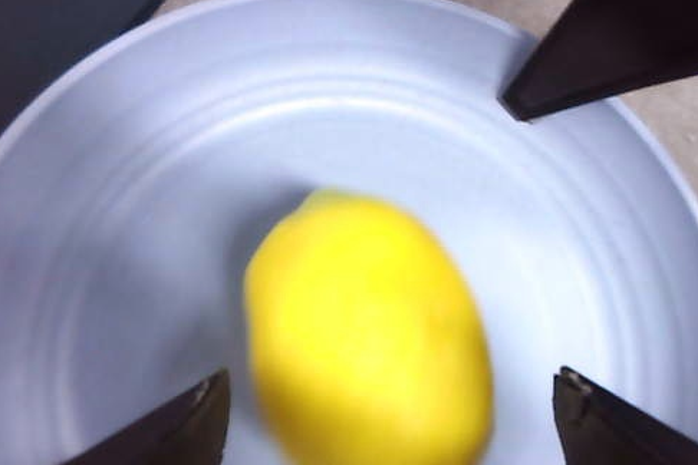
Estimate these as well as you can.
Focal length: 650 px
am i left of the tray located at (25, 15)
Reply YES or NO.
NO
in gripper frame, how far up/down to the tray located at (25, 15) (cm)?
7.2 cm up
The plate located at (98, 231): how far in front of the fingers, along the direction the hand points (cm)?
approx. 7.8 cm
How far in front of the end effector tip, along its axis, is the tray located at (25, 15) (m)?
approx. 0.156 m
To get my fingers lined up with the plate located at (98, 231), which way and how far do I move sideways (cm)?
9.2 cm to the left
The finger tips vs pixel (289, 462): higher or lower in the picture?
higher
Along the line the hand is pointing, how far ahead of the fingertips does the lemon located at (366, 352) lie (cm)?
approx. 2.5 cm
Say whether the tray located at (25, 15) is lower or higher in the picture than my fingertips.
higher
